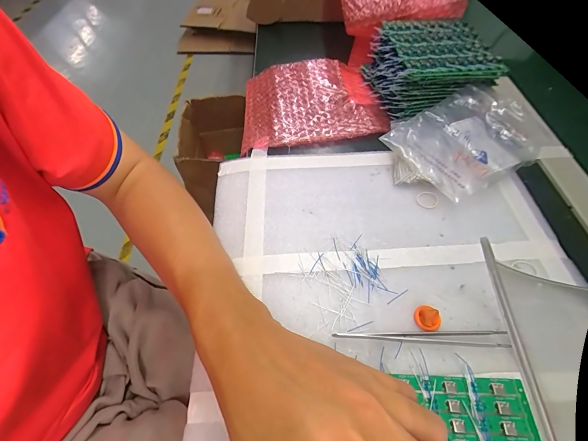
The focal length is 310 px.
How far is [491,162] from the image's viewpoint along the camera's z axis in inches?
13.18

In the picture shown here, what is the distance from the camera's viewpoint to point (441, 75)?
14.64 inches

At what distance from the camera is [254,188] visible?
343 mm

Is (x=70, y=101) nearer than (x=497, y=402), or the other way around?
(x=497, y=402)

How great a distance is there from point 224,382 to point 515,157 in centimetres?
36.7

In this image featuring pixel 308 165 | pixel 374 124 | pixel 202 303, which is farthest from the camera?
pixel 374 124

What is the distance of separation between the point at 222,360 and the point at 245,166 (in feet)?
0.779

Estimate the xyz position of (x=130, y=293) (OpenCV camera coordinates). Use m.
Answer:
(-0.200, 0.090, 0.377)

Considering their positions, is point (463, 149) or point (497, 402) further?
point (463, 149)

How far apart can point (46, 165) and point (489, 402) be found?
370 mm

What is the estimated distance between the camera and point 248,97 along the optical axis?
0.466 meters

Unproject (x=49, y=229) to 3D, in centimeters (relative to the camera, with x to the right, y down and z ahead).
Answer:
(-20.4, 0.8, 25.7)

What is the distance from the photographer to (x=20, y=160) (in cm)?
22.3

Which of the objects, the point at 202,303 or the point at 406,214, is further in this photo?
the point at 406,214

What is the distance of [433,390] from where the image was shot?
225 millimetres

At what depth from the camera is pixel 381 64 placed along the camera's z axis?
438mm

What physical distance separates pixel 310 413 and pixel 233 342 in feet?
0.192

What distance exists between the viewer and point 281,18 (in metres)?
0.599

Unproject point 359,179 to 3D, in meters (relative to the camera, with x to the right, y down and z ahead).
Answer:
(0.075, -0.047, 0.352)

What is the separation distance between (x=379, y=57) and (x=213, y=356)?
0.443m

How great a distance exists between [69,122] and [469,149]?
1.266 ft

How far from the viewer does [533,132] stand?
0.341 m

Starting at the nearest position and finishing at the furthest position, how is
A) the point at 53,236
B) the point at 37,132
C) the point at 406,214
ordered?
the point at 37,132
the point at 53,236
the point at 406,214
